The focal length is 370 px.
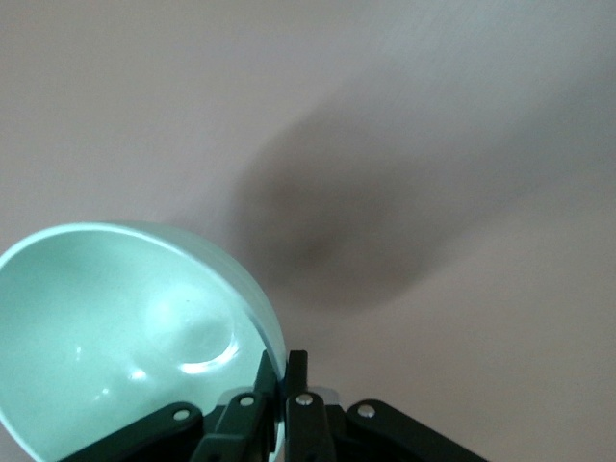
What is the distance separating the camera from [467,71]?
21.4 cm

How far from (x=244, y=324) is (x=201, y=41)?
176 millimetres

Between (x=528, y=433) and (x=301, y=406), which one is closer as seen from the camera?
(x=301, y=406)

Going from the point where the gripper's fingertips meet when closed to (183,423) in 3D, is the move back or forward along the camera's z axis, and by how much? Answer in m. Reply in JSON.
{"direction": "back", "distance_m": 0.059}

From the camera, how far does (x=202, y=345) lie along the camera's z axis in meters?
0.208

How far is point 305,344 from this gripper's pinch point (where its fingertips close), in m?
0.126

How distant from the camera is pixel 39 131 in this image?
0.874 ft

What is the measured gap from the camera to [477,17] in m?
0.206

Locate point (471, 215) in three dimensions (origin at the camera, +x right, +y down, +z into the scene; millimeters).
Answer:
(103, -11, 239)

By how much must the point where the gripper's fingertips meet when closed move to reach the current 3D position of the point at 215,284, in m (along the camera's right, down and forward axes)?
(-0.039, -0.033, 0.030)

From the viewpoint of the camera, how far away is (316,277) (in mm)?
269

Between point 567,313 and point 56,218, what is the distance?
37.6 cm

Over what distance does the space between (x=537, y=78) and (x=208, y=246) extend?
7.99 inches

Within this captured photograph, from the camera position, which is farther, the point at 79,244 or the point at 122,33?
the point at 122,33

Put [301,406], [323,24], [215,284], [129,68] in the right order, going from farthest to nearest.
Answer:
[129,68], [323,24], [215,284], [301,406]

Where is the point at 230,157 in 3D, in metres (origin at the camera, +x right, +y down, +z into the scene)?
(-0.054, -0.051, 0.252)

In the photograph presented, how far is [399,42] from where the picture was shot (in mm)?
216

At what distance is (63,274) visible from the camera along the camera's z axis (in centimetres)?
16.7

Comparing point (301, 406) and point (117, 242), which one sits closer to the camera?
point (301, 406)

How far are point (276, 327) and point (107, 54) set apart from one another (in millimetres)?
215

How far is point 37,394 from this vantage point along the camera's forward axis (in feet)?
0.556

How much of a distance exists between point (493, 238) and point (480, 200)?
27 mm

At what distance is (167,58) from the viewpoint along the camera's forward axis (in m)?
0.238

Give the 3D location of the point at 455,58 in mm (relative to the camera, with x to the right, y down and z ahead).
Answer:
(84, -101, 213)

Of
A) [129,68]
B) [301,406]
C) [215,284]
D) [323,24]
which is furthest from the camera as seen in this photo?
[129,68]

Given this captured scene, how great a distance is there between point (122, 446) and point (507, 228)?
0.764ft

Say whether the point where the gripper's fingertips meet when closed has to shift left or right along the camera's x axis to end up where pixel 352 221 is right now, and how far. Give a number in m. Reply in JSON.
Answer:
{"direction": "right", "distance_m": 0.039}
